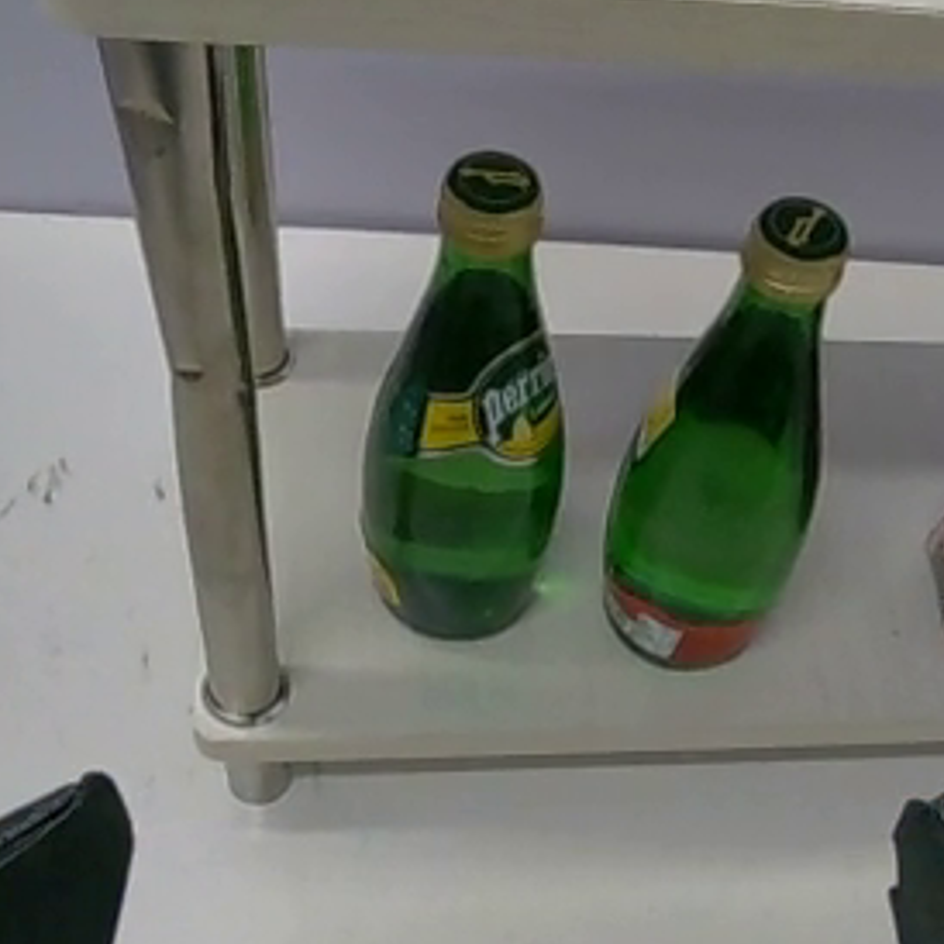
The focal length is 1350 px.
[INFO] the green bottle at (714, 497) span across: 5.5 cm
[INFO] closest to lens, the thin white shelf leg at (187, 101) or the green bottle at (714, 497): the thin white shelf leg
